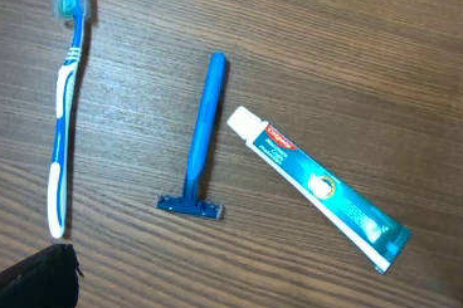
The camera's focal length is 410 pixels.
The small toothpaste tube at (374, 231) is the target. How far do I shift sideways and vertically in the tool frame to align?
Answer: Right 65 mm, down 112 mm.
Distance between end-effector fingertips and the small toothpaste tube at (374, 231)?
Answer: 190 mm.
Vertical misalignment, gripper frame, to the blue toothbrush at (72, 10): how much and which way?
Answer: Up 15 mm.
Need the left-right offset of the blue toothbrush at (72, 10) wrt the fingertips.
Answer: Left 146 mm.
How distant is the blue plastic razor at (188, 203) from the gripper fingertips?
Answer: 181 mm.
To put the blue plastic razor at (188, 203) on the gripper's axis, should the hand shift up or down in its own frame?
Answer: Down.
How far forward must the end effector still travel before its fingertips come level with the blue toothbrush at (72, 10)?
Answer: 225 mm.
